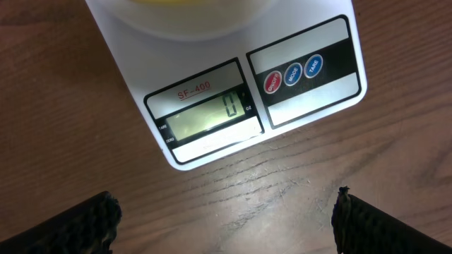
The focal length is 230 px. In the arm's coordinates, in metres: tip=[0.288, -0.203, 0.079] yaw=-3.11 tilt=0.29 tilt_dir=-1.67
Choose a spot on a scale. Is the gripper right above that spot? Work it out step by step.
Scale: pixel (228, 89)
Where the gripper would land: (222, 156)
Offset right in the picture ≈ 0.004 m
Offset up in the picture ≈ 0.049 m
Picture right, in the arm's axes = (cos(yaw), sin(yaw)) = (cos(-3.11), sin(-3.11)) = (-1.000, -0.032)
Picture up, in the arm's axes = (-sin(yaw), cos(yaw)) = (0.032, -1.000)
Move = offset right · picture right + offset up · picture up = 0.004 · (-1.000, -0.032) + 0.049 · (0.032, -1.000) = (-0.002, -0.049) m
Target = tip + move = (0.288, -0.203) + (-0.002, -0.049) = (0.286, -0.252) m
Distance to move = √((-0.002)² + (-0.049)²) = 0.049 m
Lined up (within 0.02 m)? 0.049 ≥ 0.02, so no
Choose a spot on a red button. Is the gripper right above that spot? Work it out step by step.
Red button: pixel (272, 83)
Where the gripper would land: (222, 156)
Offset right in the picture ≈ 0.034 m
Offset up in the picture ≈ 0.053 m
Picture right, in the arm's axes = (cos(yaw), sin(yaw)) = (cos(-3.11), sin(-3.11)) = (-1.000, -0.032)
Picture up, in the arm's axes = (-sin(yaw), cos(yaw)) = (0.032, -1.000)
Move = offset right · picture right + offset up · picture up = 0.034 · (-1.000, -0.032) + 0.053 · (0.032, -1.000) = (-0.032, -0.054) m
Target = tip + move = (0.288, -0.203) + (-0.032, -0.054) = (0.256, -0.257) m
Distance to move = √((-0.032)² + (-0.054)²) = 0.063 m
Lined up (within 0.02 m)? 0.063 ≥ 0.02, so no
